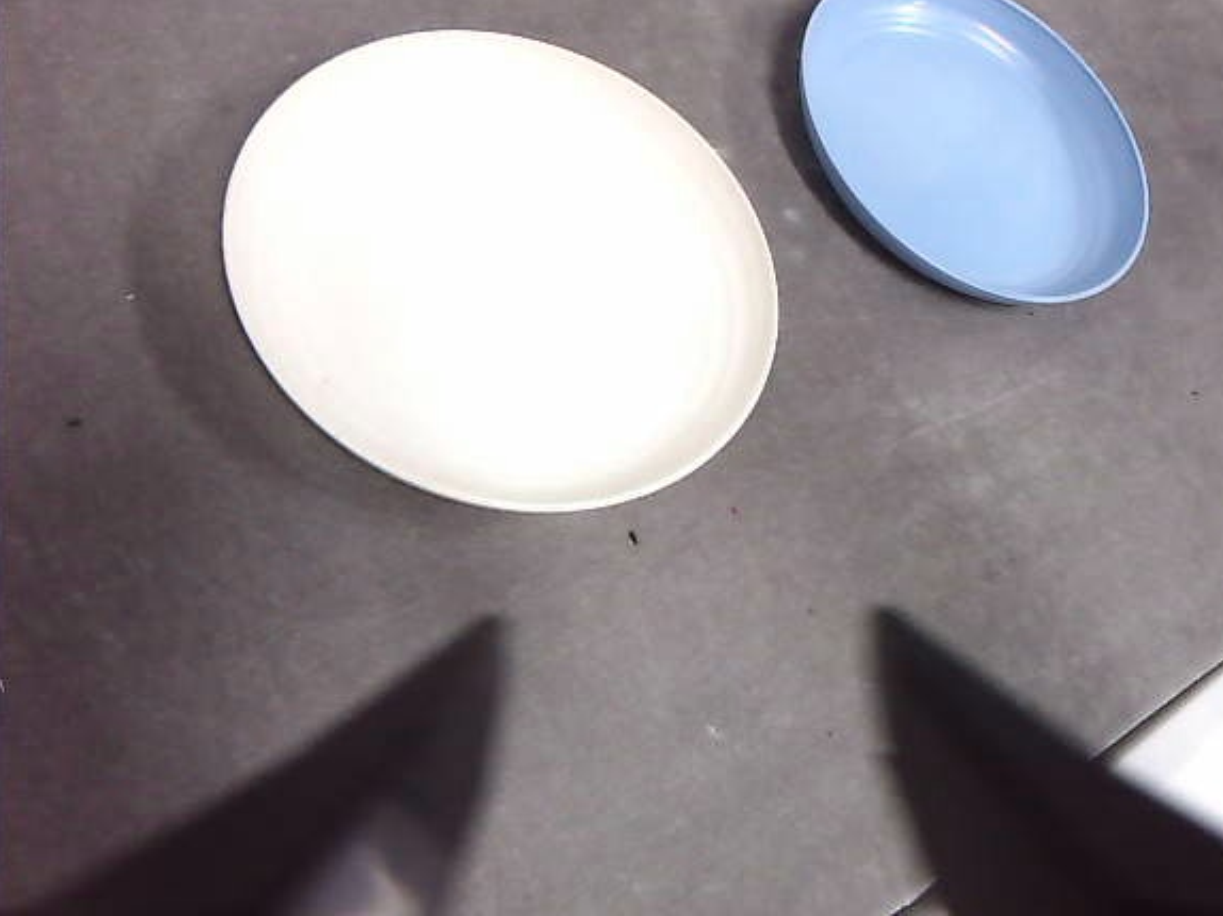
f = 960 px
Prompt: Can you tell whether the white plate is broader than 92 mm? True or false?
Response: true

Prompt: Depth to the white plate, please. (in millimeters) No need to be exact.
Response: 374 mm

